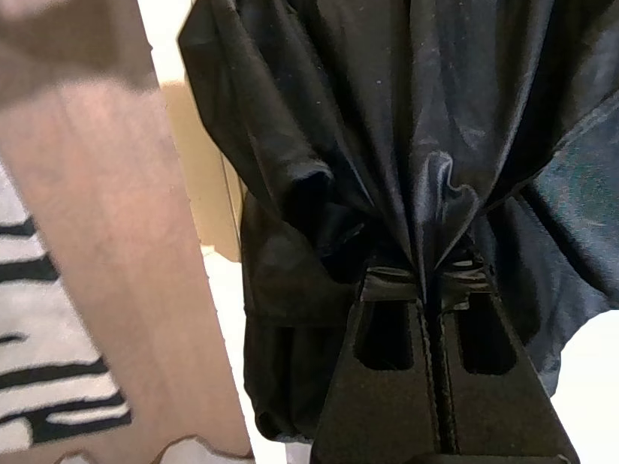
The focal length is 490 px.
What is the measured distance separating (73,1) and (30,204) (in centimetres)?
25.7

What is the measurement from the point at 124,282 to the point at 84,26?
0.342 metres

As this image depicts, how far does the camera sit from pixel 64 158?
25.01 inches

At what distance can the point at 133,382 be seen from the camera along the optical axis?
2.702ft

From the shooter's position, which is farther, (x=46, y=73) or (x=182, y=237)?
(x=182, y=237)

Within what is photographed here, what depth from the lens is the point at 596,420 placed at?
0.339 meters

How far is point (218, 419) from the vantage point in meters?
0.898

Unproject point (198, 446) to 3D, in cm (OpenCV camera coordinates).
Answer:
(-20.4, 40.1, 92.1)

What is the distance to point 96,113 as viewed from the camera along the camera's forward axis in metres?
0.613

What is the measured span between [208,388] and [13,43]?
573 millimetres

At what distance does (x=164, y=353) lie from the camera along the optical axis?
804 mm

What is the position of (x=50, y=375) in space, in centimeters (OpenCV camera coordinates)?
(-39.5, 22.2, 79.1)

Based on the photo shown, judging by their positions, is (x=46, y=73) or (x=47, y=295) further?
(x=47, y=295)

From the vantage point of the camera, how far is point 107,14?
56.1cm

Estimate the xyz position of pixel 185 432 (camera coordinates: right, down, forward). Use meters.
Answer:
(-0.223, 0.367, 0.902)

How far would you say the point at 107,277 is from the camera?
725mm

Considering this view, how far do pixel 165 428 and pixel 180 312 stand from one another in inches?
10.25

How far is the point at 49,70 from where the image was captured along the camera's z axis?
0.584 metres

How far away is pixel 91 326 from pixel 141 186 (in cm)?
24.5

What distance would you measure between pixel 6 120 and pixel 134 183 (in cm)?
14.8

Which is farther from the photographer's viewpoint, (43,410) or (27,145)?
(43,410)
